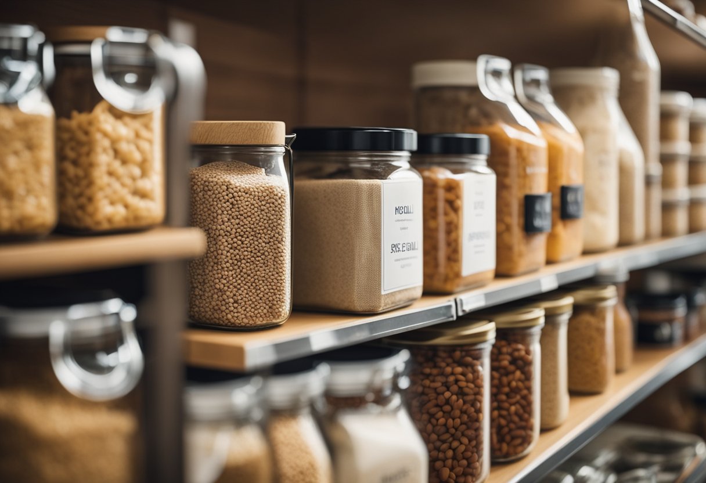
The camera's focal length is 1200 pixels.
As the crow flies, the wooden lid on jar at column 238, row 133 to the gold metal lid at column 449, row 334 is 313 millimeters.
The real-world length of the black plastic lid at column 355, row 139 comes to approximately 104 millimeters.
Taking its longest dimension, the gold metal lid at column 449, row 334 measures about 105 millimeters.
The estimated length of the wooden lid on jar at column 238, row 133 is 76 millimeters.
